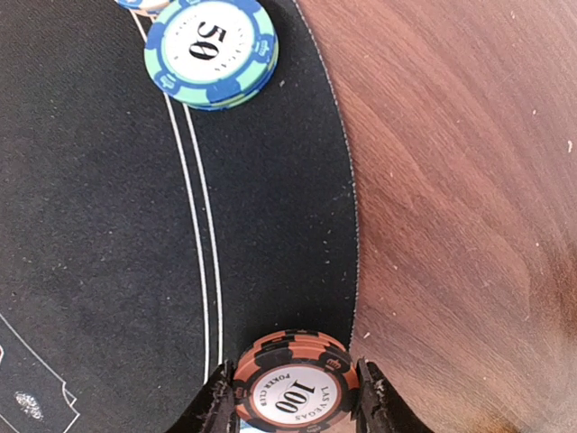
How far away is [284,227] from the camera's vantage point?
9.7 cm

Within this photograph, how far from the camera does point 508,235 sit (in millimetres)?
108

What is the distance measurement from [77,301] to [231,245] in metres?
0.067

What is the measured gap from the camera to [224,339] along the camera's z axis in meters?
0.100

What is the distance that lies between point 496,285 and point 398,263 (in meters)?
0.053

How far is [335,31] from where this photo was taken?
92mm

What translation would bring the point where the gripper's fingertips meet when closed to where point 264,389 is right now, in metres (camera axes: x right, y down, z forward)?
(-0.010, -0.003, -0.011)

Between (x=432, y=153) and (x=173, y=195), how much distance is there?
3.53 inches

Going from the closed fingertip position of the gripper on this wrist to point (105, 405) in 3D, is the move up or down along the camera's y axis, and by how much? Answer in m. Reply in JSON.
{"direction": "down", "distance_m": 0.031}

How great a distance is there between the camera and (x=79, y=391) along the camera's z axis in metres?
0.099

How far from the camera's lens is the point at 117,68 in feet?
0.280

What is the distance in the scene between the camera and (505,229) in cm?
10.7

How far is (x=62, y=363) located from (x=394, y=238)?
0.148 meters

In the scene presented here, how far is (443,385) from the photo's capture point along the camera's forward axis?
11.5 centimetres

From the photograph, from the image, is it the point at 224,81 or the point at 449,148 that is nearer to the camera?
the point at 224,81

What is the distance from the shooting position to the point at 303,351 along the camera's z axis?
0.261ft

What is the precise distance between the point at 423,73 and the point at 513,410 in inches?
7.62

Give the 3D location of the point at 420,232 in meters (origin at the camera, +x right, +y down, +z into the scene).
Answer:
(0.046, 0.006, 0.104)

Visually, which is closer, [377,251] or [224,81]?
[224,81]

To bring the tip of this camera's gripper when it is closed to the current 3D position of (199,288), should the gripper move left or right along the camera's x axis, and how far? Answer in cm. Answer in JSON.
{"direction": "left", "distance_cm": 3.3}

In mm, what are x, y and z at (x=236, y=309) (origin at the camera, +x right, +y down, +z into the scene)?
(-19, 32, 99)

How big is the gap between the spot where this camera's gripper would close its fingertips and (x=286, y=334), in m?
0.019

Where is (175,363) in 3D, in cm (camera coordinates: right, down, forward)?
(-4.4, 5.6, 10.0)

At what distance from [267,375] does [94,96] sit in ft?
0.352
